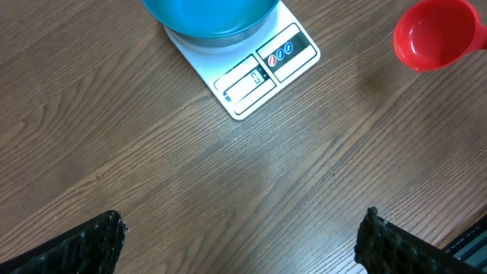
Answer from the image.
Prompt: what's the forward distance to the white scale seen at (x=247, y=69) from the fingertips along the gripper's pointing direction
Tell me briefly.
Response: 269 millimeters or so.

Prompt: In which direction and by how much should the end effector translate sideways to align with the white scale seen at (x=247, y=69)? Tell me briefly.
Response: Looks like 5 millimeters right.

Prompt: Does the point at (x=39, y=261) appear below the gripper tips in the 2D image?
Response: Yes.

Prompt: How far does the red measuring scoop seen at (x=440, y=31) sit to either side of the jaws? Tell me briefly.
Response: That's 188 millimeters right.

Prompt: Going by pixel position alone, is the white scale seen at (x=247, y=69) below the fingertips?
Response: No.

